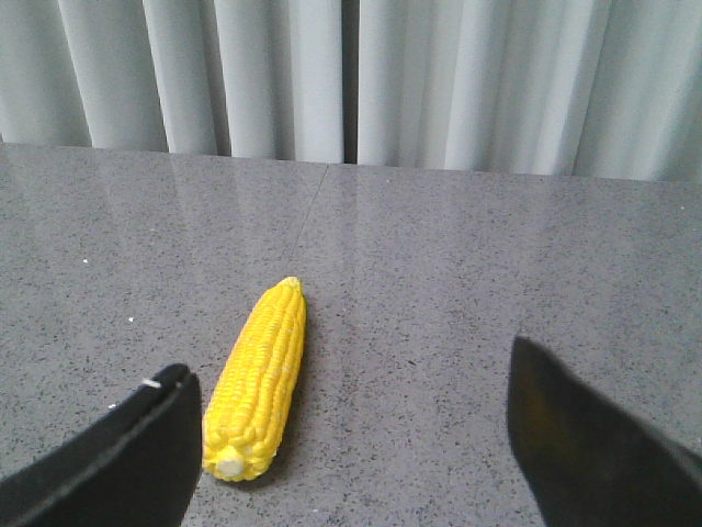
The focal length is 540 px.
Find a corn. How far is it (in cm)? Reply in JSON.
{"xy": [245, 419], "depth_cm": 30.0}
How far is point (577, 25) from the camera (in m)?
0.596
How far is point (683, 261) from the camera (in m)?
0.521
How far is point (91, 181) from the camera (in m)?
0.664
